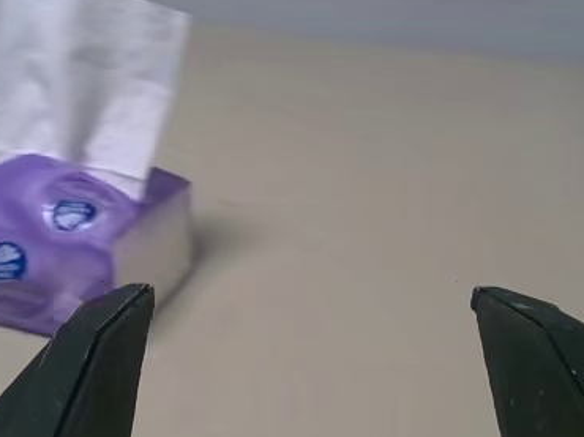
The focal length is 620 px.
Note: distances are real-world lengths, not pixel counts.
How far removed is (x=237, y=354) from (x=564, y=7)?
112.3cm

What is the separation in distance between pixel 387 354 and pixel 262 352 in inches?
2.51

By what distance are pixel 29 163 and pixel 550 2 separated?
1.13 meters

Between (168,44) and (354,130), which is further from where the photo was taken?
(354,130)

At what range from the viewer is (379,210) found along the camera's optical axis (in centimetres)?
46.9

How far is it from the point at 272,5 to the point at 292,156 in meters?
0.86

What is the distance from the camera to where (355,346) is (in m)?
0.33

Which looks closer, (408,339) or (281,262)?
(408,339)

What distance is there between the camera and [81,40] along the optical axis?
0.31 m

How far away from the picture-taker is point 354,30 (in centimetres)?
131.3

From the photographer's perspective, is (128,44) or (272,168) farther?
(272,168)

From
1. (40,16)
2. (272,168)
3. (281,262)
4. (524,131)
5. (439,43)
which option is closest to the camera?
(40,16)

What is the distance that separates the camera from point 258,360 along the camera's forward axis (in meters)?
0.31

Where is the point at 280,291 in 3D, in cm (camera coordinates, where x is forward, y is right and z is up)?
(36.6, -0.7, -4.3)

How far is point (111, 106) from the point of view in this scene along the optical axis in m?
0.32

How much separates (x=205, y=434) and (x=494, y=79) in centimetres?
69.8

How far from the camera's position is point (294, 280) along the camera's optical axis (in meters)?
0.38

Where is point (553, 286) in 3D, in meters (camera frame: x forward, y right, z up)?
(0.388, 0.158, -0.042)

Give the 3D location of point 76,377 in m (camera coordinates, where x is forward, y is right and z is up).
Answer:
(0.087, -0.031, -0.023)

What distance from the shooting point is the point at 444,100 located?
740 millimetres

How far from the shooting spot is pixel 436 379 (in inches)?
12.03

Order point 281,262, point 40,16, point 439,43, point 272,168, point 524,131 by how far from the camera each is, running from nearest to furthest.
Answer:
point 40,16 < point 281,262 < point 272,168 < point 524,131 < point 439,43

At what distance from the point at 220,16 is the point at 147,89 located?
1113 millimetres
